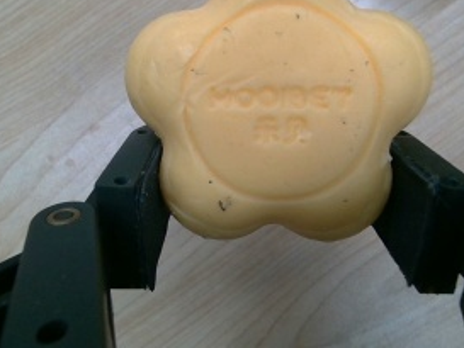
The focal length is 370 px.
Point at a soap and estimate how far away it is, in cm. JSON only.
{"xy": [277, 77], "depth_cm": 6.1}
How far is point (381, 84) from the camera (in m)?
0.062
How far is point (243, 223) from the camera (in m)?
0.068
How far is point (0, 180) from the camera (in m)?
0.156
